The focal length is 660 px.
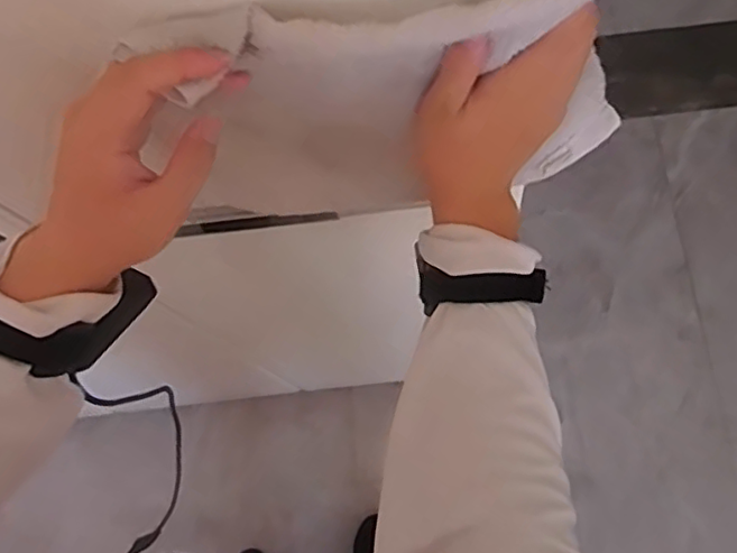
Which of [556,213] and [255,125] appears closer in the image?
[255,125]

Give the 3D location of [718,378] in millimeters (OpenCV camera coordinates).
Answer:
(801, 234, 1433)

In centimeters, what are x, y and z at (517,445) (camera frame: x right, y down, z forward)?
(8.5, 9.6, 36.7)

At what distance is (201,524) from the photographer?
148.2 cm

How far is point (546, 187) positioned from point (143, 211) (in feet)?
4.13

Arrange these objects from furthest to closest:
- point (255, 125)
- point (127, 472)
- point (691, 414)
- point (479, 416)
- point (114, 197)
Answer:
point (127, 472)
point (691, 414)
point (255, 125)
point (479, 416)
point (114, 197)

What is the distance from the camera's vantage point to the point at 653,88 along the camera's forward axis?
1.59m

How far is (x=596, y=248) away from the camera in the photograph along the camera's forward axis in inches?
58.72

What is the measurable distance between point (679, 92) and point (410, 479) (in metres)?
1.55

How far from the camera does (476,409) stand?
1.249 ft

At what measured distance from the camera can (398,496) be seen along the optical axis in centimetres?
39.1

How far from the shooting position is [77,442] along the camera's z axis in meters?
1.58

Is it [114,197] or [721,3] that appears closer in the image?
[114,197]

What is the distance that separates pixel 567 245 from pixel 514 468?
1.22 metres

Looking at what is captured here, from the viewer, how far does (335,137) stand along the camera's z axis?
454 mm

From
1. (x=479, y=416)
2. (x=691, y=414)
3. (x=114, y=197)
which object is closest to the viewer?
(x=114, y=197)

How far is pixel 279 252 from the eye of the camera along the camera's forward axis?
1421mm

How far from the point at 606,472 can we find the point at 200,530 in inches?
35.15

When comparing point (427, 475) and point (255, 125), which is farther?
point (255, 125)

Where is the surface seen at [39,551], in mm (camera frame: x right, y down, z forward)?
(-717, 607, 1545)

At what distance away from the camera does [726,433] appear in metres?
1.45

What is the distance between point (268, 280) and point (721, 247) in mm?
1062

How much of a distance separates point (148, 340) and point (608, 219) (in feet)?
3.43
